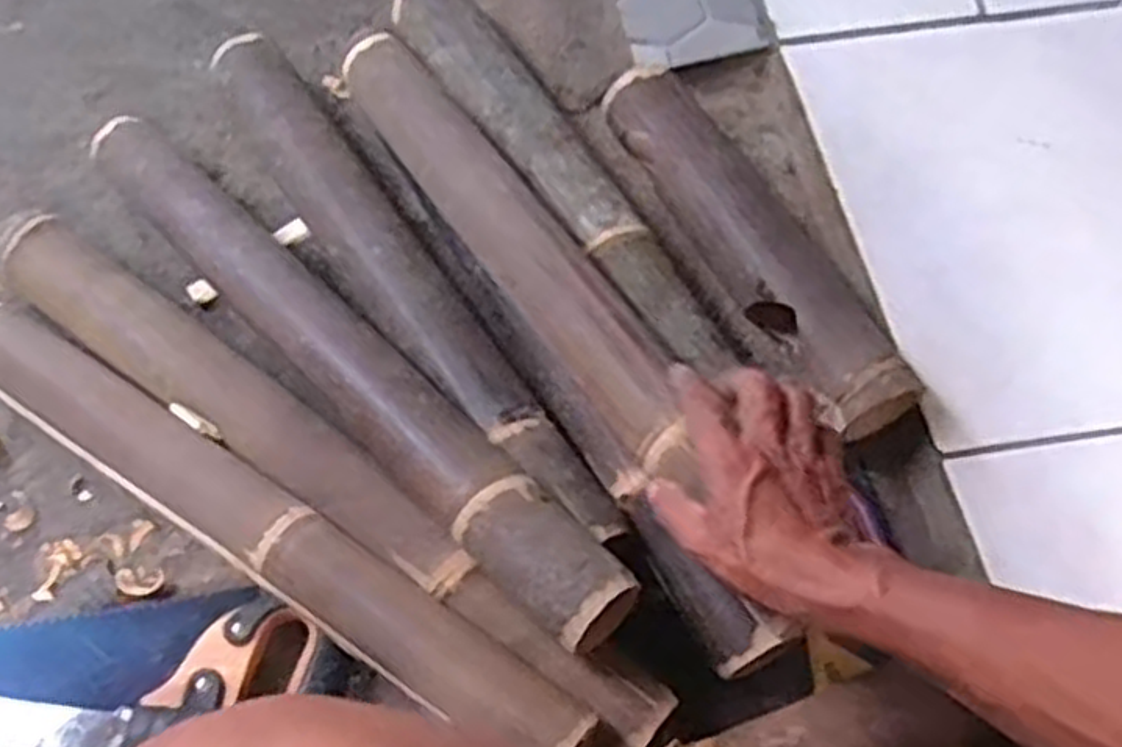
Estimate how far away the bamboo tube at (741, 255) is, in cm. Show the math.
Endpoints: (620, 77), (897, 421)
Real size: about 33.9 cm
Size in the image = sqrt((897 - 620)^2 + (421 - 77)^2) = 442 px
Focal length: about 1020 px
Depth = focal length * real size / size in the image = 1020 * 33.9 / 442 = 78.2 cm
